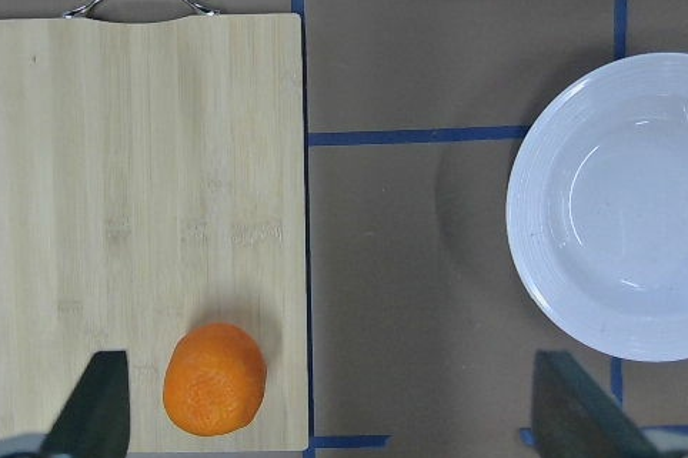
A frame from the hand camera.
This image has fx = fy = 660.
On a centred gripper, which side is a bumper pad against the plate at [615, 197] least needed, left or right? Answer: left
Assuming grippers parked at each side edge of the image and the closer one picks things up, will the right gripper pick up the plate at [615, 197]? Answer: yes
